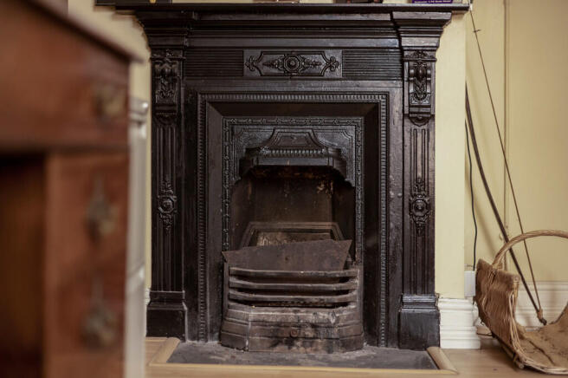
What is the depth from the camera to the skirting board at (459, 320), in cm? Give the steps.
Edges: (459, 298), (459, 349)
Physical size across the line of sight: about 17.2 cm
Apparent size = 349 - 298 = 51 px
Focal length: about 790 px
Distance from the camera = focal length * physical size / apparent size = 790 * 17.2 / 51 = 266.4 cm
